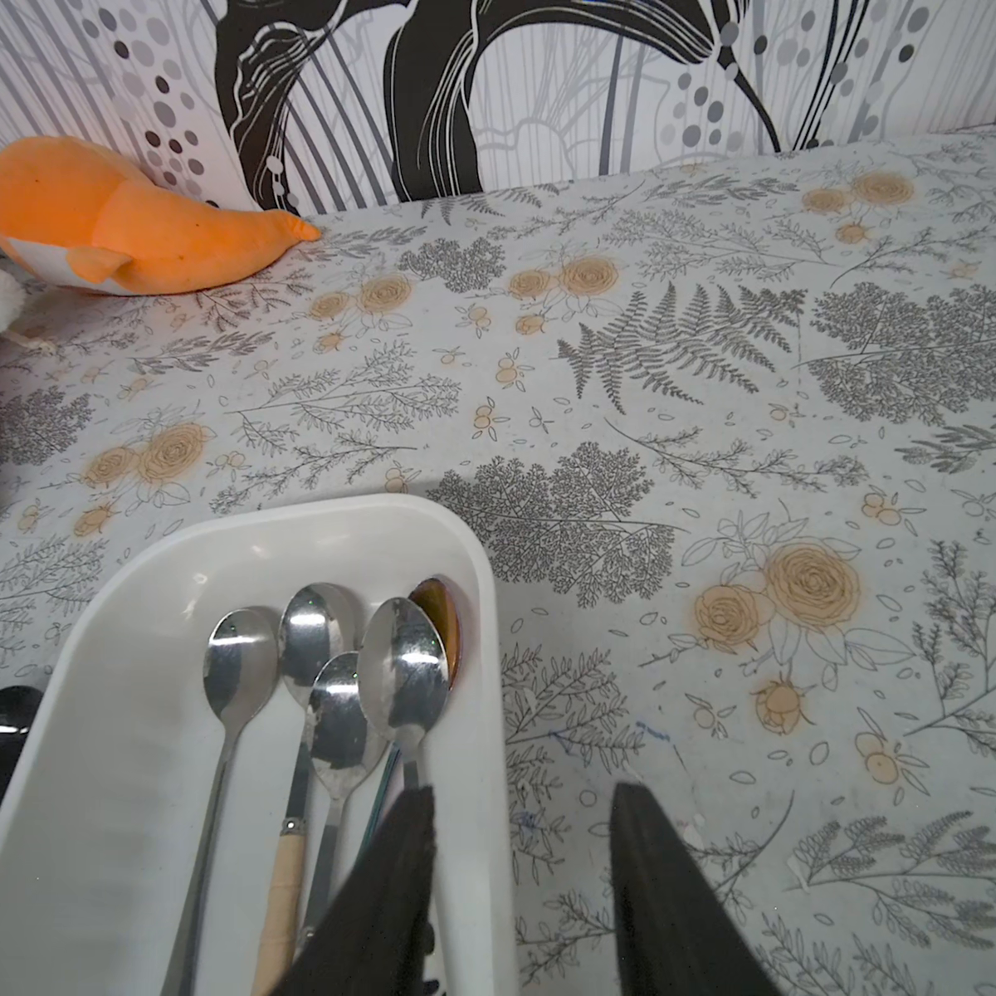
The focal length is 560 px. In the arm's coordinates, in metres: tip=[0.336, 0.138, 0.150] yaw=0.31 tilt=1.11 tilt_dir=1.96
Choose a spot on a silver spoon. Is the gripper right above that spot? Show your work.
Silver spoon: pixel (349, 749)
Going straight down, the gripper lands at: (580, 885)
Error right in the image: about -0.087 m
Error up in the image: about 0.040 m
Image right, in the arm's axes = (cos(yaw), sin(yaw)) = (cos(0.31), sin(0.31)) = (0.952, 0.305)
Image up, in the arm's axes = (-sin(yaw), cos(yaw)) = (-0.305, 0.952)
Move = error right * image right + error up * image up = -0.087 * (0.952, 0.305) + 0.040 * (-0.305, 0.952) = (-0.095, 0.012) m
Goal = tip + move = (0.336, 0.138) + (-0.095, 0.012) = (0.241, 0.150) m
Distance to move = sqrt((-0.095)^2 + 0.012^2) = 0.096 m
Lined up (within 0.02 m)? 0.096 >= 0.02, so no
